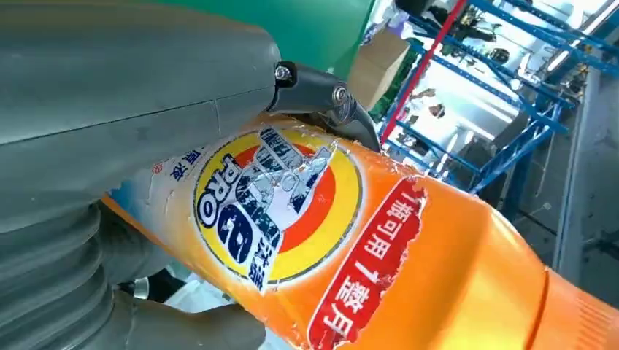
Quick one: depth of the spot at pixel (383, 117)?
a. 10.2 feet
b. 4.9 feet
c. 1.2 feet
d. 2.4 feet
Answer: a. 10.2 feet
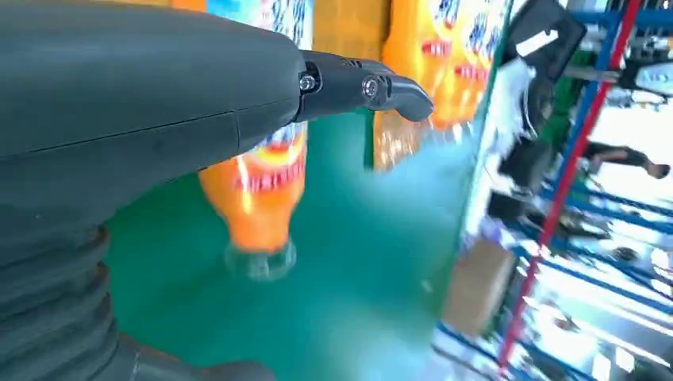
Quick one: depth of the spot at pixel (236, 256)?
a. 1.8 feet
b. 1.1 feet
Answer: b. 1.1 feet
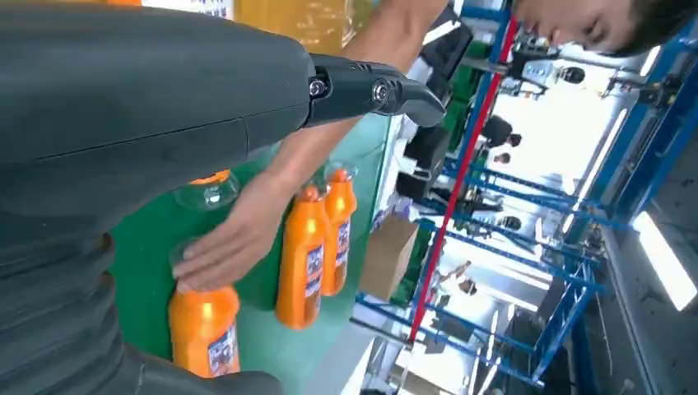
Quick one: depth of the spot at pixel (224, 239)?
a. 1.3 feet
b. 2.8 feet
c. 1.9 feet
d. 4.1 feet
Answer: a. 1.3 feet
